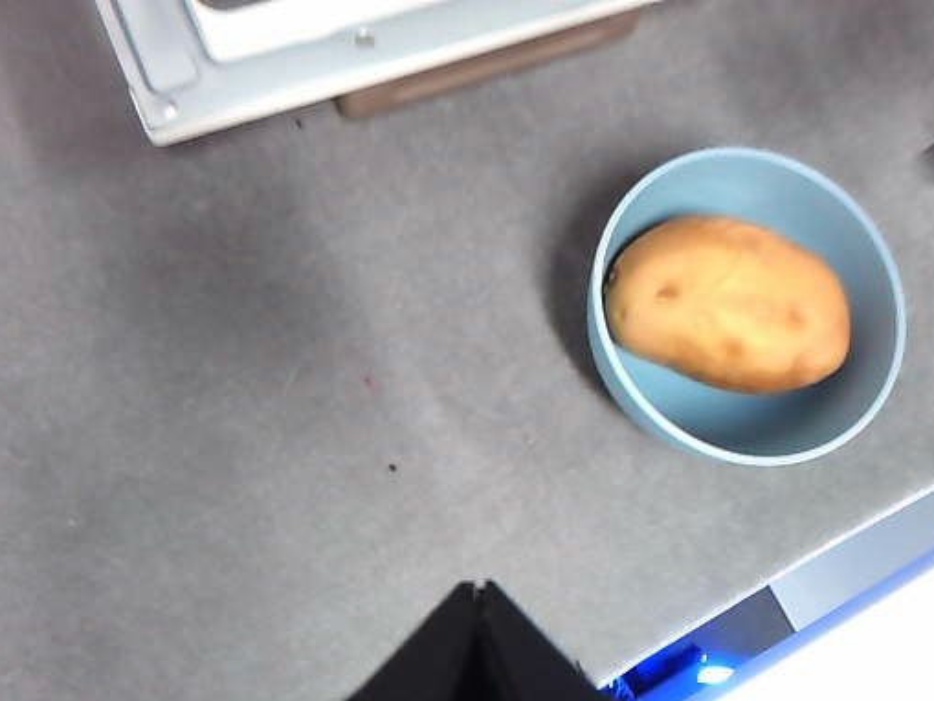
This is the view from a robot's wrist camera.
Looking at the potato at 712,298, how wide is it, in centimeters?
That'd be about 6.1 cm.
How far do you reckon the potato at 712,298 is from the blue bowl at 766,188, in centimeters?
Approximately 5.8 cm.
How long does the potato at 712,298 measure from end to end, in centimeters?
9.1 cm.
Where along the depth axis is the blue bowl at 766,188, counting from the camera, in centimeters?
About 32.4 cm from the camera.
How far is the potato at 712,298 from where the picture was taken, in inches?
Depth: 11.9 in.
